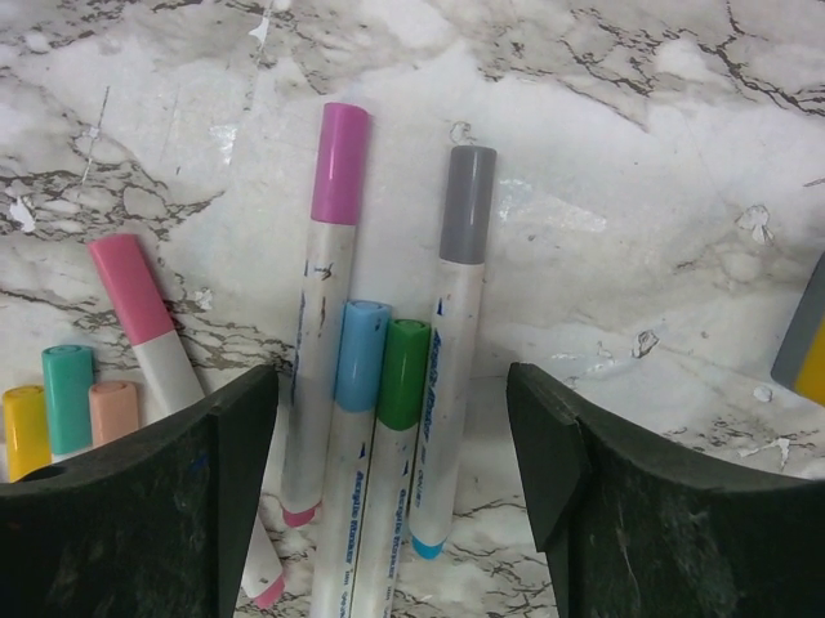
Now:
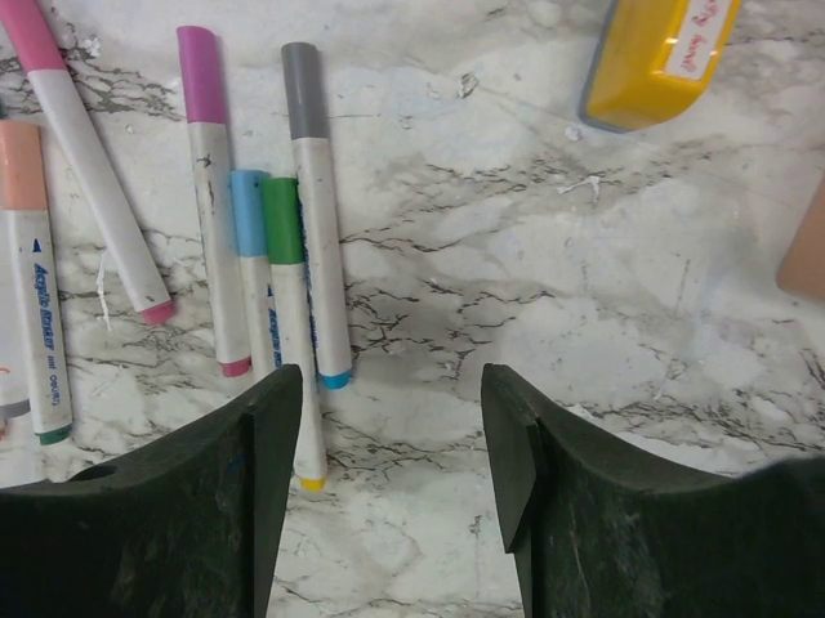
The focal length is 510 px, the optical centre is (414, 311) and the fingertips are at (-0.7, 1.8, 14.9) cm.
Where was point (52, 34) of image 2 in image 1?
[157, 285]
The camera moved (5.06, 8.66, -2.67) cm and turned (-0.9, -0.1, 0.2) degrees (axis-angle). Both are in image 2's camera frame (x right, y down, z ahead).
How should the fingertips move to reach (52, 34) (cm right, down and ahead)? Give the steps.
In image 1: (157, 285)
Lens distortion: small
Without the rotation = (157, 285) rotated by (0.9, 0.1, -0.2) degrees = (158, 278)
Parallax in y = 278 − 34 = 244 px
Pixels from centre = 278 − 311 = -33 px
Depth = (focal length × move down − pixels from centre × move ahead) ÷ parallax = (510 × 8.66 − (-33) × (-2.67)) ÷ 244 = (4416.6 − 88.11) ÷ 244 = 4328.49 ÷ 244 = 17.7 cm
Right of the camera ≈ -12.8 cm
Down from the camera ≈ -9.8 cm
From the fingertips = (right, down, depth) − fingertips = (-12.8, -9.8, 17.7) − (-0.7, 1.8, 14.9) = (-12.1, -11.6, 2.8) cm
Would the fingertips close on that exact spot? no
